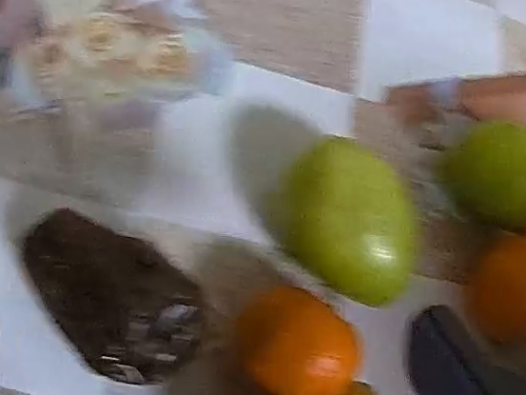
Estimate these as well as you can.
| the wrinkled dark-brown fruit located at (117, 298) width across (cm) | 3 |
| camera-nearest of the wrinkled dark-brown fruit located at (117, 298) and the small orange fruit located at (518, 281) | wrinkled dark-brown fruit |
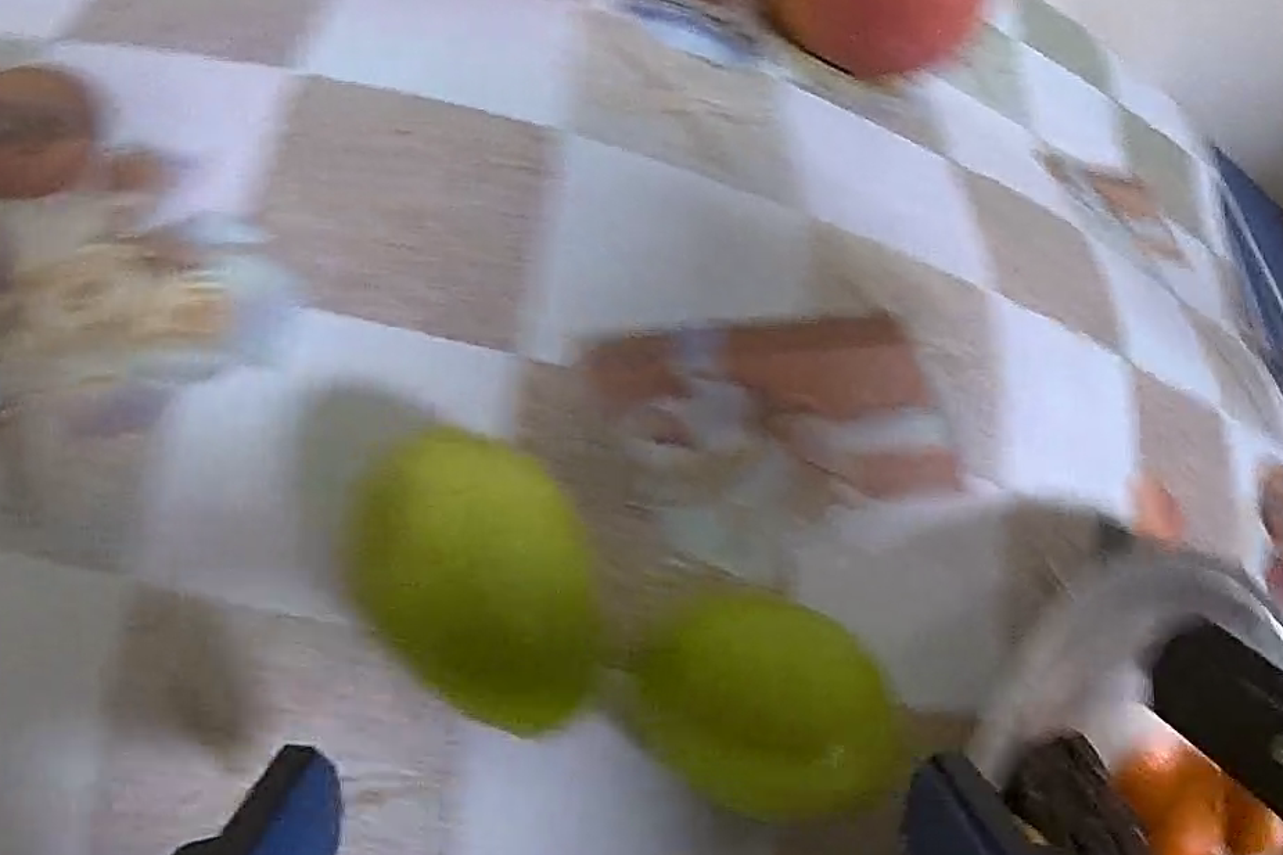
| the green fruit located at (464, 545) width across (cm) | 5 |
